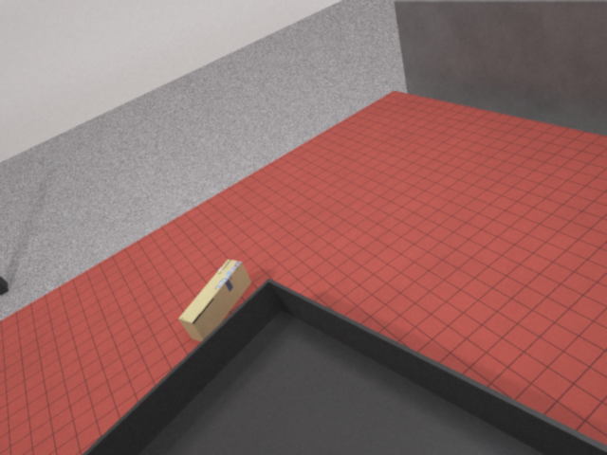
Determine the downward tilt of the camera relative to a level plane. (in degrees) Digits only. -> 36
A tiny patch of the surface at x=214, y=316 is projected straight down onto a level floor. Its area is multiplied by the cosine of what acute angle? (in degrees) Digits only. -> 90
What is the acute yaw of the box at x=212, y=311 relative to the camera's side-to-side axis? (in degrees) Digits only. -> 61
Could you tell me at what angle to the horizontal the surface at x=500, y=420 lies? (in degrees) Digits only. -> 90
